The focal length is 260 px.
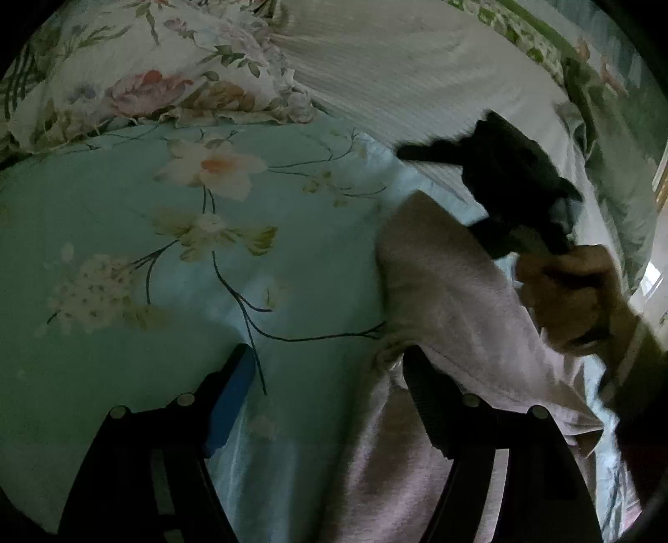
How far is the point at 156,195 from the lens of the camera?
0.444ft

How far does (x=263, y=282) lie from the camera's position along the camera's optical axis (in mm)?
139

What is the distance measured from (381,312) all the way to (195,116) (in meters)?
0.282

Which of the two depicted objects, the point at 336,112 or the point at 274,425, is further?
the point at 336,112

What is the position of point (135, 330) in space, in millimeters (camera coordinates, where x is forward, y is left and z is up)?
(89, 85, -22)

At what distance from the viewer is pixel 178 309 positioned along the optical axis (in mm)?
106

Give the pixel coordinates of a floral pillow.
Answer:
(138, 79)

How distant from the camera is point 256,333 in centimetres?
12.0

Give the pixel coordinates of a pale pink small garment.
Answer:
[451, 317]

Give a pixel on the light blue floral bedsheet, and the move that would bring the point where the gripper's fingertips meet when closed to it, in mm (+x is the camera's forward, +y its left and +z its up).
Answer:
(125, 233), offset (-21, 115, 61)

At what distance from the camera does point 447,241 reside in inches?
7.11

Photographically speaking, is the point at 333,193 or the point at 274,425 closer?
the point at 274,425

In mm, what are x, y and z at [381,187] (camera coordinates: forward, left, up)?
(284, -61, 108)

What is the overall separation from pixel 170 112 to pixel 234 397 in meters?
0.286

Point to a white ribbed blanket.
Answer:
(409, 67)

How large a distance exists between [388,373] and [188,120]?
0.987ft

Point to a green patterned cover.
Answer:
(605, 138)

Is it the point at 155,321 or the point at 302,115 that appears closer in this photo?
the point at 155,321

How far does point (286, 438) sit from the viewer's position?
95mm

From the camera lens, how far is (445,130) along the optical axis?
0.347 metres

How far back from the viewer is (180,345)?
0.318 ft

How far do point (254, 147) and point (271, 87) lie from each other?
0.488 feet
